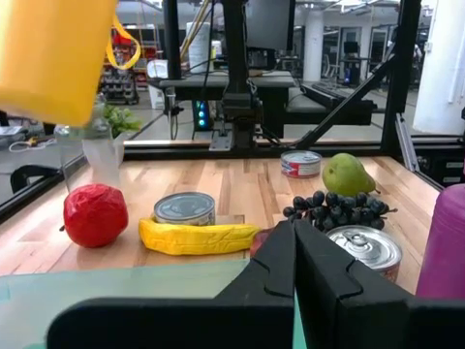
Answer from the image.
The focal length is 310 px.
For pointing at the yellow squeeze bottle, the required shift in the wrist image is up.
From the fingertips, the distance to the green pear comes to 17.1 inches.
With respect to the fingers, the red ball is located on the left.
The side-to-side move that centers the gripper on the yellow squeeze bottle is 6.4 inches to the left.
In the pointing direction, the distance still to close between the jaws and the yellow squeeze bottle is 5.2 inches.
